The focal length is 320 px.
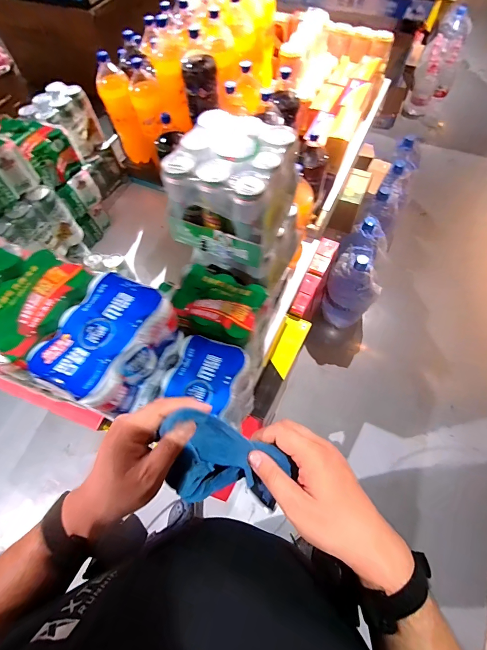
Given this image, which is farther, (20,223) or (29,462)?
(29,462)

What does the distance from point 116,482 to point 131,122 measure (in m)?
1.28

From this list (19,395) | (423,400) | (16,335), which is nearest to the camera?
(16,335)

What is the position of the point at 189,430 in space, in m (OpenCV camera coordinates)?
(-0.055, 0.108, 0.329)

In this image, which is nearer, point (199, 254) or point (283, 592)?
point (283, 592)

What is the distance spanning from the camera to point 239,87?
1000 millimetres

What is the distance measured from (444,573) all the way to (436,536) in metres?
0.14

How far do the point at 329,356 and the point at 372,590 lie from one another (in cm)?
159.6

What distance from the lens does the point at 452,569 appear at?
142.9 centimetres

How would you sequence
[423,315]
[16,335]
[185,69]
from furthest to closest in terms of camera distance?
[423,315], [185,69], [16,335]

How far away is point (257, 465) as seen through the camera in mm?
352

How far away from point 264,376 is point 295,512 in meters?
0.92

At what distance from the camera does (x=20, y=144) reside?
89.0 cm

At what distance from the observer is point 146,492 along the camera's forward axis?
32.2 cm

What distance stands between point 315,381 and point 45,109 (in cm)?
162.0

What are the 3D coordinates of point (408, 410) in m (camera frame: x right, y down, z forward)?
(0.838, 0.433, 1.629)

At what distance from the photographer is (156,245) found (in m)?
1.20

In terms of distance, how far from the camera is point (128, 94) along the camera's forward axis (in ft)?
3.59

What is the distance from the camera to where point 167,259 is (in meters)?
1.21

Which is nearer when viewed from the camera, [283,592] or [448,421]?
[283,592]

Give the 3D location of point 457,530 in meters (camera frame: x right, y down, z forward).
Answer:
(0.986, 0.946, 1.475)

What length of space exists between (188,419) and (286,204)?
502 millimetres

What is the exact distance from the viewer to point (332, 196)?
3.929 feet
